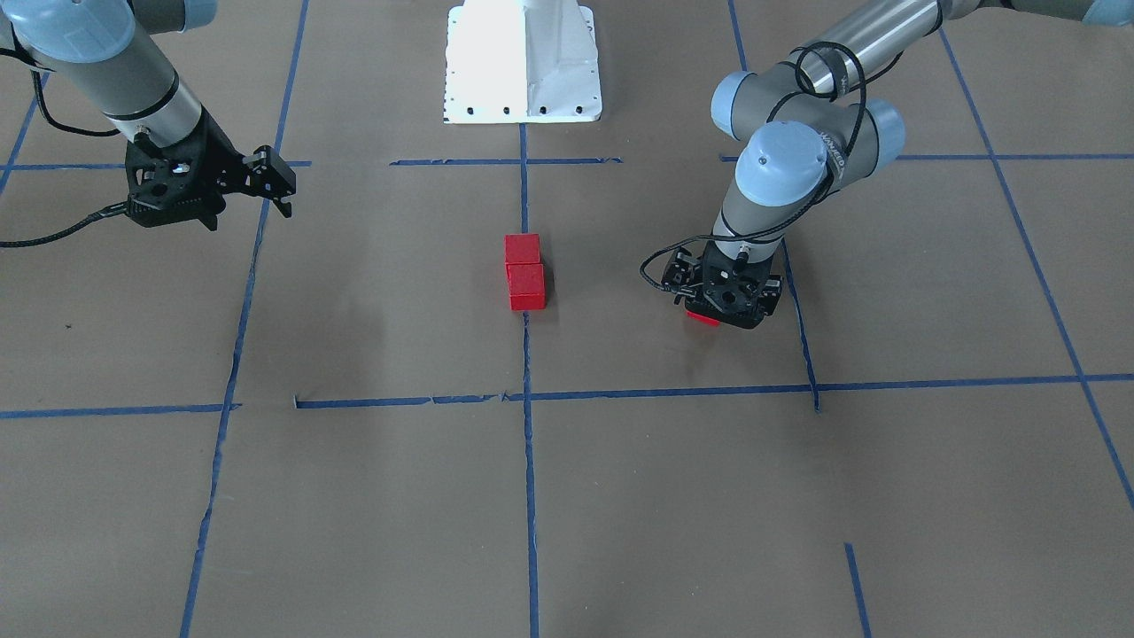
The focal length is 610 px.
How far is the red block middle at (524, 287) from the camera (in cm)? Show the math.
True size ≈ 6.5 cm
Edges: (524, 264), (524, 310)
Size in the image = 310 - 264 = 46 px
Depth = focal length · true size / size in the image = 610 · 6.5 / 46 = 86.2 cm
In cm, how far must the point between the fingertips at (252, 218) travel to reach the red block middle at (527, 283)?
35.4
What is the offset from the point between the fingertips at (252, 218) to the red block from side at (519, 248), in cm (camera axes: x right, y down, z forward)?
32.1, 2.3, 11.7
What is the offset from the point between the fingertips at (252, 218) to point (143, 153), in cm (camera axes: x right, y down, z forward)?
-0.7, -2.9, -18.2
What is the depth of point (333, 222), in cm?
93.4
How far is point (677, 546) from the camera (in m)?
0.76
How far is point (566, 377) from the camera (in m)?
0.85
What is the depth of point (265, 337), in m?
0.85
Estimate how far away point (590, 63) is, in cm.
106.9
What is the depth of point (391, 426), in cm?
81.2
